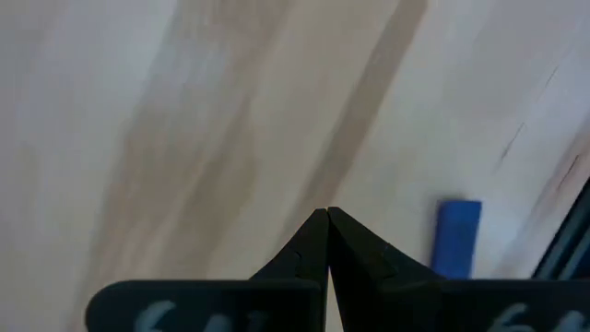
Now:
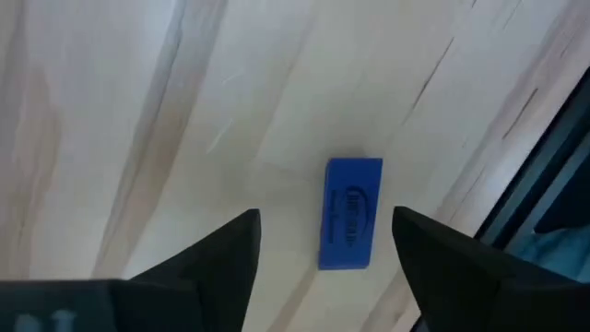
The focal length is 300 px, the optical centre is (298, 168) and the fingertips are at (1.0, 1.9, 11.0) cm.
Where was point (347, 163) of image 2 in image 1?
[456, 206]
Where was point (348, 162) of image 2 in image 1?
[458, 204]
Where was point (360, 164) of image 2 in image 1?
[465, 207]
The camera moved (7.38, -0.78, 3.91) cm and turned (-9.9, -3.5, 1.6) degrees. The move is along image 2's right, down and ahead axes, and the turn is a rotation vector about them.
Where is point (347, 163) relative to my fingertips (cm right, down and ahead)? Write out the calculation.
In image 1: (456, 206)
Lens distortion: small
Corrected for the turn = (456, 206) rotated by (9.9, 3.5, -1.6) degrees = (480, 150)
Shift in x = 480 - 347 = 133 px
Pixels from centre = 480 - 298 = 182 px
Depth = (focal length * move right - pixels from centre * move ahead) / shift = (300 * 7.38 - 182 * 3.91) / 133 = (2214 - 711.62) / 133 = 1502.38 / 133 = 11.3 cm
Right of the camera = (x - centre x) * depth / focal length = (347 - 298) * 11.3 / 300 = 1.8 cm
Down from the camera = (y - centre y) * depth / focal length = (163 - 168) * 11.3 / 300 = -0.2 cm
From the fingertips = (right, down, depth) - fingertips = (1.8, -0.2, 11.3) - (1.0, 1.9, 11.0) = (0.8, -2.1, 0.3) cm
Between the fingers? no
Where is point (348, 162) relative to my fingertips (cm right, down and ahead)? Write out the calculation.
In image 1: (458, 204)
Lens distortion: small
Corrected for the turn = (458, 204) rotated by (9.9, 3.5, -1.6) degrees = (482, 147)
Shift in x = 482 - 348 = 134 px
Pixels from centre = 482 - 298 = 184 px
Depth = (focal length * move right - pixels from centre * move ahead) / shift = (300 * 7.38 - 184 * 3.91) / 134 = (2214 - 719.44) / 134 = 1494.56 / 134 = 11.2 cm
Right of the camera = (x - centre x) * depth / focal length = (348 - 298) * 11.2 / 300 = 1.9 cm
Down from the camera = (y - centre y) * depth / focal length = (162 - 168) * 11.2 / 300 = -0.2 cm
From the fingertips = (right, down, depth) - fingertips = (1.9, -0.2, 11.2) - (1.0, 1.9, 11.0) = (0.9, -2.1, 0.2) cm
Between the fingers? no
